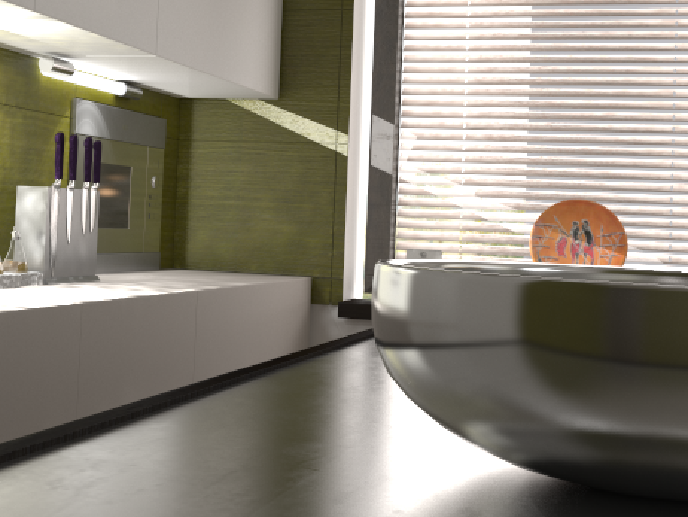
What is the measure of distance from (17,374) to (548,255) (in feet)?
3.49

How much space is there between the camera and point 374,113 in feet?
13.8

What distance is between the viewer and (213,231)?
4.17 metres

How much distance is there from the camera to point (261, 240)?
4137 mm

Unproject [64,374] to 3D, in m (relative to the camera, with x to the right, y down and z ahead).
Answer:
(-0.50, 0.21, 2.37)

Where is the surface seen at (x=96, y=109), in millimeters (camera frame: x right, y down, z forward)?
(-669, -401, 3514)

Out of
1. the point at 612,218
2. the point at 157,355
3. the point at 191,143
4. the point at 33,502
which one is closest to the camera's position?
the point at 33,502

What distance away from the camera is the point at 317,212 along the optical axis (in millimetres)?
4095

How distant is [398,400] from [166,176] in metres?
3.21

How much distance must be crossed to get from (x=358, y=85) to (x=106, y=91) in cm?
92

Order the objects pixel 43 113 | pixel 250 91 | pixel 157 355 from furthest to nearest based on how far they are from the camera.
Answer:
pixel 250 91 > pixel 43 113 > pixel 157 355

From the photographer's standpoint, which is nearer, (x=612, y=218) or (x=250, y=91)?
(x=612, y=218)

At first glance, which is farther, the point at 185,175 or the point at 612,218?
the point at 185,175

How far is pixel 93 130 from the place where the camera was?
3501 mm

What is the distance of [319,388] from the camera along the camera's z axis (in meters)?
1.01

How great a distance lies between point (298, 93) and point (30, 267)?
1.38 m

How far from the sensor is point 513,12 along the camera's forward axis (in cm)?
415

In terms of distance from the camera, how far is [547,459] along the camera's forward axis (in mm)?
626

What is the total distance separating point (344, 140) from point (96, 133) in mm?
867

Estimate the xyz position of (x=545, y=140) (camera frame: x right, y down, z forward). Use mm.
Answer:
(612, -362, 4123)

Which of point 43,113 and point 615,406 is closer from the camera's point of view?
point 615,406

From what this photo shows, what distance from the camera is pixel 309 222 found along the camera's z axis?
13.4 feet

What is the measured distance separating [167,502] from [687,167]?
11.9 ft
